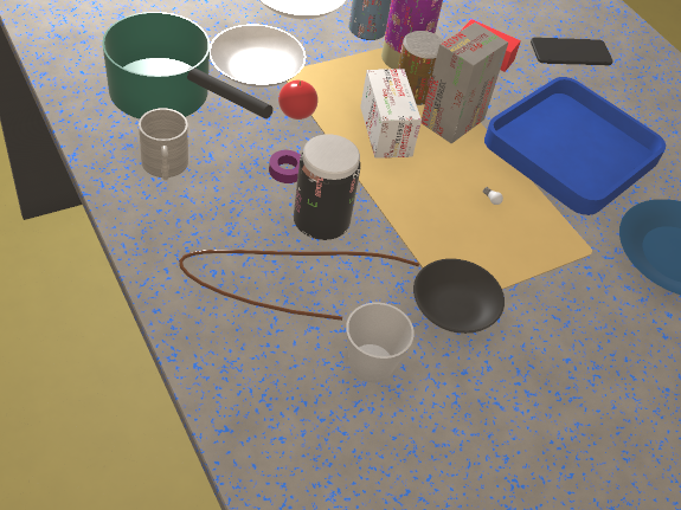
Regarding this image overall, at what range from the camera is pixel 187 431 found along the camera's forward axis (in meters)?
1.133

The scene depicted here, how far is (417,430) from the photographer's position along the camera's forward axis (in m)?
1.156

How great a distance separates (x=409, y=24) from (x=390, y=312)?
1.977ft

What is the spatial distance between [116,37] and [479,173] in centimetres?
64.1

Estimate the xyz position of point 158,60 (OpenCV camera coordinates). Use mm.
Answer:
(-318, -338, 1567)

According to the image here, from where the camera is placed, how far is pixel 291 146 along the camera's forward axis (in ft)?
4.834

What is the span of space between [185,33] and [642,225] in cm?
82.3

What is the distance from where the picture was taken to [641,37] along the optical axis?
1801 millimetres

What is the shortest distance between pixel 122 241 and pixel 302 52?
504 millimetres

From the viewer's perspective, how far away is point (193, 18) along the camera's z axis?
1.664 m

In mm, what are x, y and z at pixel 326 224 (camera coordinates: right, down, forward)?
(-21, -45, 1314)

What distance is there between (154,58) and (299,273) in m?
0.529

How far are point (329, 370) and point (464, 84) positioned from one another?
529 millimetres

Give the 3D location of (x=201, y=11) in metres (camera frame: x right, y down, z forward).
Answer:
(-0.259, -0.456, 1.681)

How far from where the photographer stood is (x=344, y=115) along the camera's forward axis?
153.5 centimetres

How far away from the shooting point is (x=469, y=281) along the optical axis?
1313mm

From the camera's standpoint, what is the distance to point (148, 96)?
143.0cm

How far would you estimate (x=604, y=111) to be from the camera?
159.9cm
